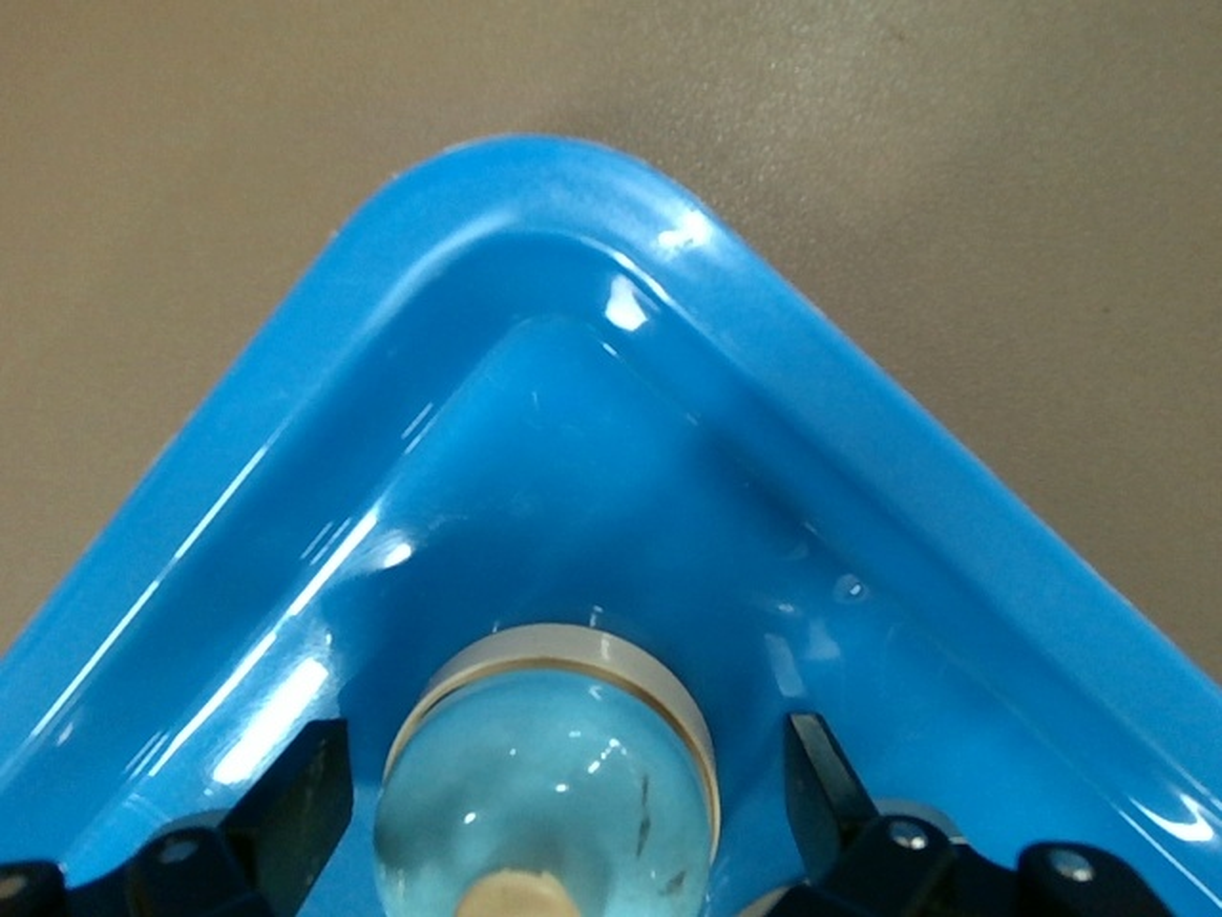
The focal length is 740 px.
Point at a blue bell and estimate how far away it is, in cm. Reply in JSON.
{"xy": [556, 784], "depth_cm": 11.3}
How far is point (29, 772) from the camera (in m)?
0.12
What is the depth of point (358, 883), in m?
0.15
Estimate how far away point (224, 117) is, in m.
0.14
